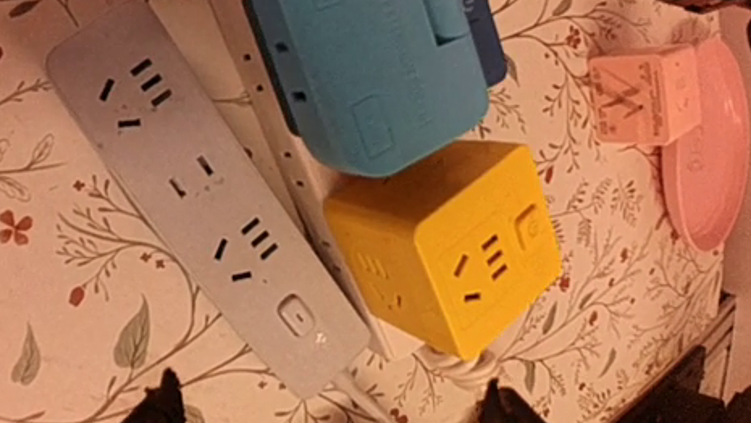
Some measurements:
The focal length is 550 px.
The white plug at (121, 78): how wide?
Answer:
Approximately 4.1 cm.
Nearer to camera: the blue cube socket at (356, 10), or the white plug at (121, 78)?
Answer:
The blue cube socket.
